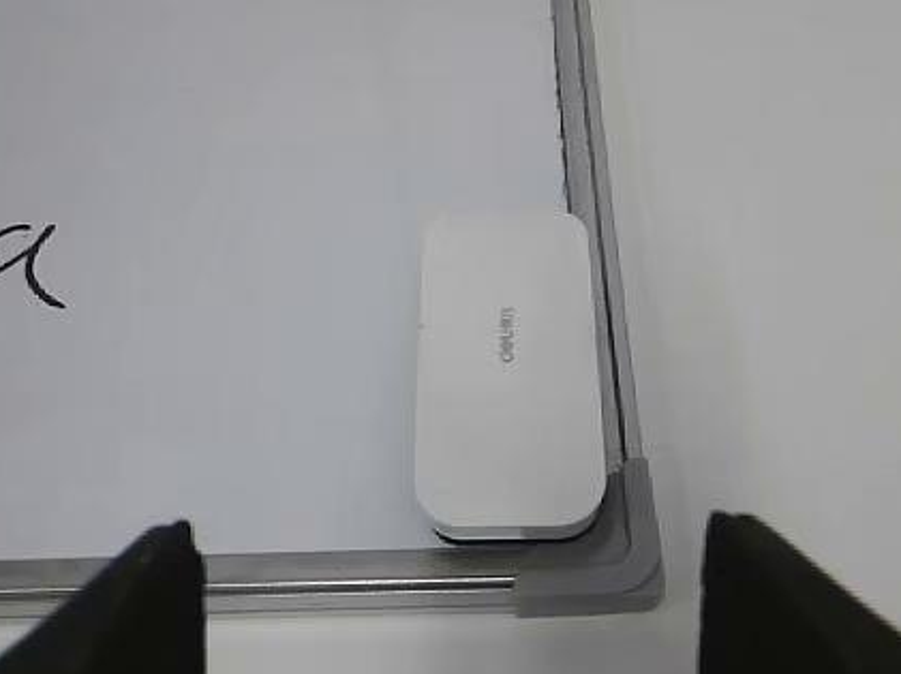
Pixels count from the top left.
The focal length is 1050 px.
The lateral move that lines the hand up with the white eraser seen at (506, 373) is 0.9 inches to the right.
From the viewpoint of this photo, the white eraser seen at (506, 373) is 13.9 inches away.
